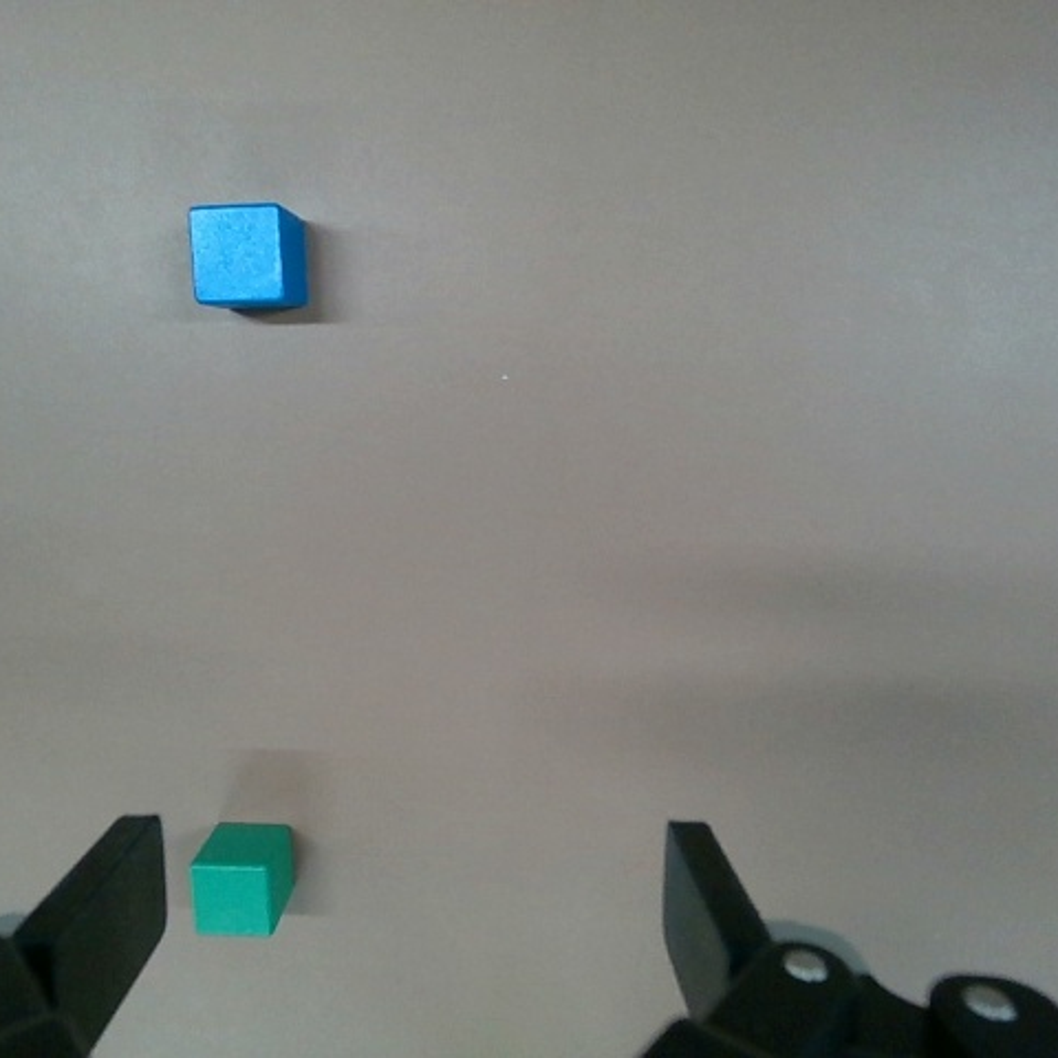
<question>Could you tell me whether the blue block at [245, 247] would fit into a gap 80 millimeters wide?</question>
<answer>Yes.</answer>
